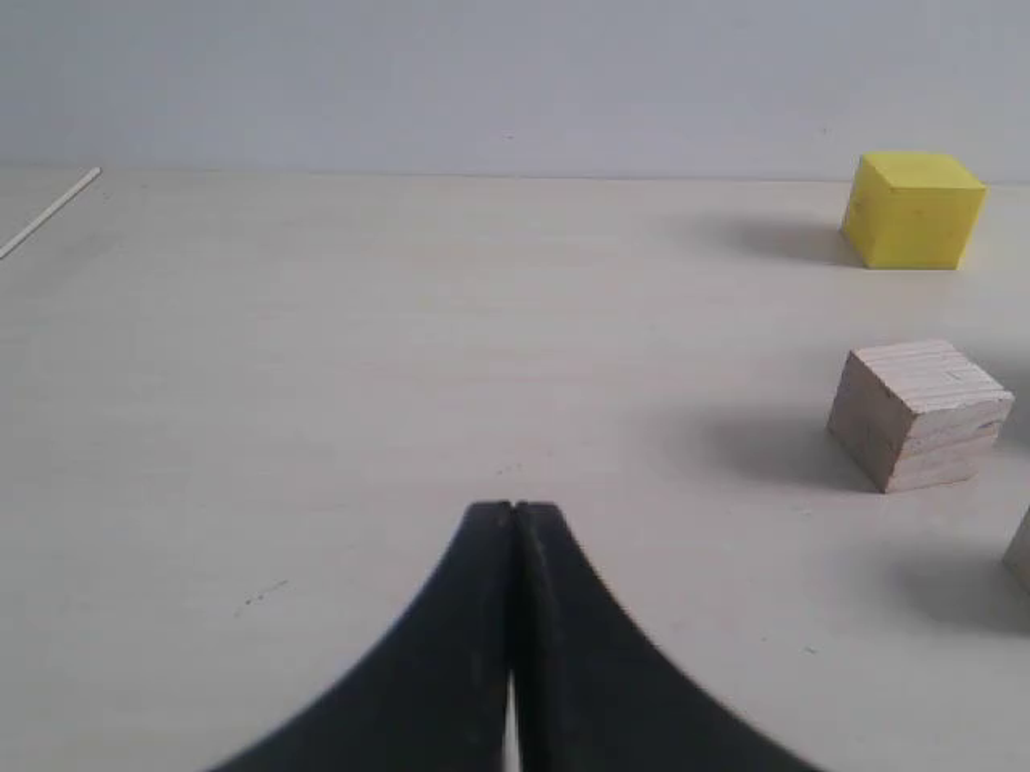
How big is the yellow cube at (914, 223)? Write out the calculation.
Actual size ~ 8.0 cm
Edge pixels: (914, 151), (914, 269)
Apparent size = 269 - 151 = 118 px
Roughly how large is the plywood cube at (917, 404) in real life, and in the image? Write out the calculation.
Actual size ~ 7.2 cm
Edge pixels: (864, 471), (960, 350)
Apparent size = sqrt((960 - 864)**2 + (471 - 350)**2) = 154 px
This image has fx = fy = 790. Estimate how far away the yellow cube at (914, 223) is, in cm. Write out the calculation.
Depth = focal length * actual size / apparent size = 790 * 8.0 / 118 = 53.6 cm
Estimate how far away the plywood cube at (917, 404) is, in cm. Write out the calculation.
Depth = focal length * actual size / apparent size = 790 * 7.2 / 154 = 36.9 cm
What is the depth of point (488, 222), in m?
0.597
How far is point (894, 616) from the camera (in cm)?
31.5
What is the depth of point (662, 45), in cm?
60.1
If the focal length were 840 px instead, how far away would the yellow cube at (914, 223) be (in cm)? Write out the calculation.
Depth = focal length * actual size / apparent size = 840 * 8.0 / 118 = 56.9 cm
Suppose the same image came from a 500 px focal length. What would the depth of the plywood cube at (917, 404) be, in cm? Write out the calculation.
Depth = focal length * actual size / apparent size = 500 * 7.2 / 154 = 23.4 cm
